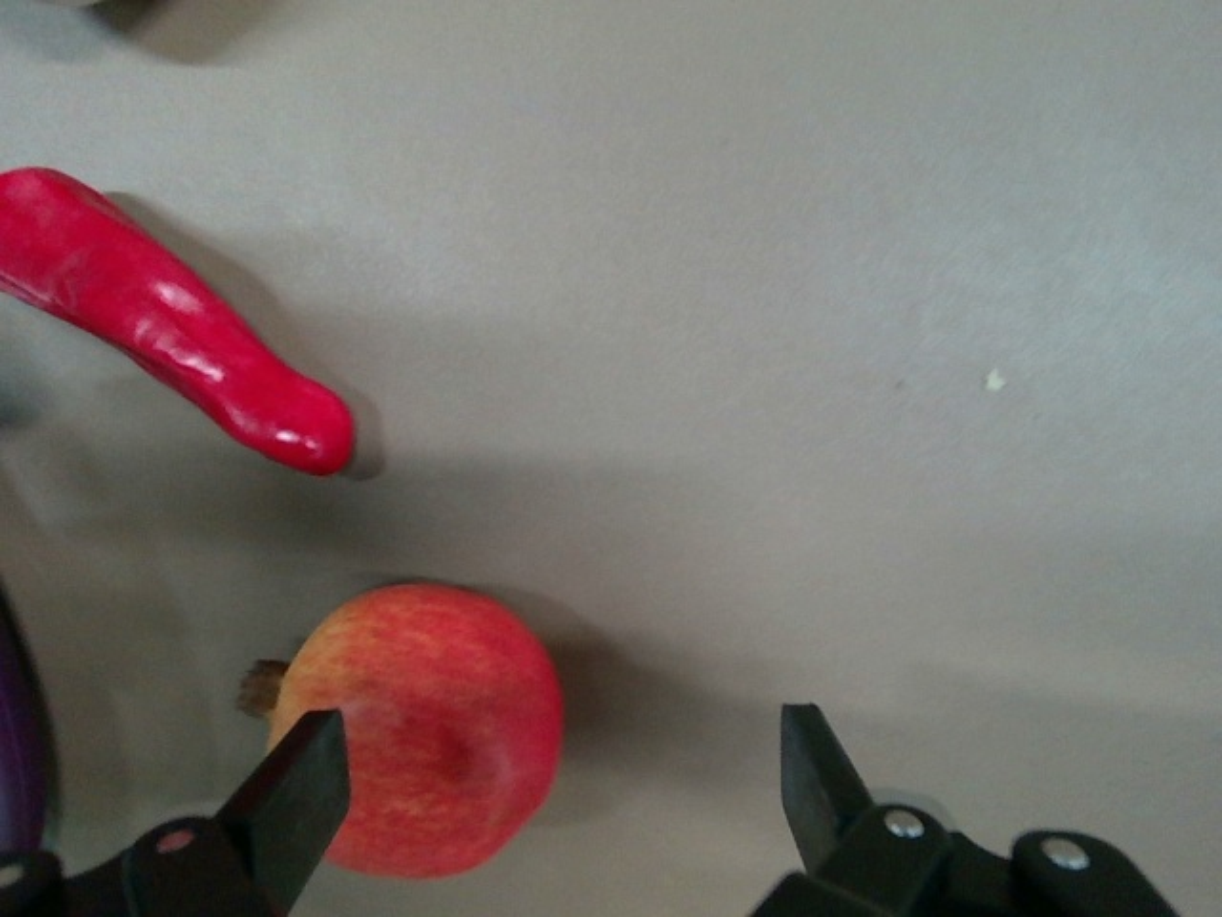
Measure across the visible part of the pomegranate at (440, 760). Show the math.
Physical size ~ 7.5 cm
Endpoints: (349, 602), (494, 854)
Size in pixels = sqrt((494 - 349)**2 + (854 - 602)**2) = 291 px
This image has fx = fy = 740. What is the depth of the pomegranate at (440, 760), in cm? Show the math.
Depth = focal length * physical size / size in pixels = 740 * 7.5 / 291 = 19.1 cm
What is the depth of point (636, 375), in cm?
22.1
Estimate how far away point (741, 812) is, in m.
0.225
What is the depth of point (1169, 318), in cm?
19.8
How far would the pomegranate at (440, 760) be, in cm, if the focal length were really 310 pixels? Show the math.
Depth = focal length * physical size / size in pixels = 310 * 7.5 / 291 = 8.0 cm
